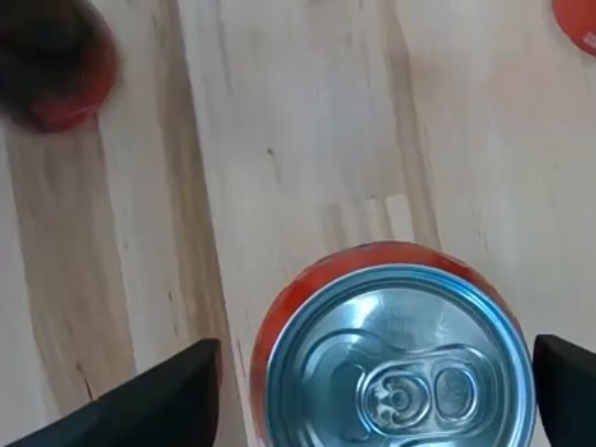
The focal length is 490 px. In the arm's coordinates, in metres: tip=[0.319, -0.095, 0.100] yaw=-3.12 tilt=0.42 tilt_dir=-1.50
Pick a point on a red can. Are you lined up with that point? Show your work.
Red can: pixel (396, 397)
Going straight down, the gripper lands at: (375, 363)
Offset right in the image ≈ 0.004 m
Offset up in the image ≈ -0.006 m
Image right, in the arm's axes = (cos(yaw), sin(yaw)) = (cos(-3.12), sin(-3.12)) = (-1.000, -0.022)
Image up, in the arm's axes = (-sin(yaw), cos(yaw)) = (0.022, -1.000)
Move = offset right * image right + offset up * image up = 0.004 * (-1.000, -0.022) + (-0.006) * (0.022, -1.000) = (-0.004, 0.006) m
New position = tip + move = (0.319, -0.095) + (-0.004, 0.006) = (0.315, -0.089) m
Distance to move = sqrt((-0.004)^2 + 0.006^2) = 0.007 m
Lined up (within 0.02 m)? 0.007 < 0.02, so yes
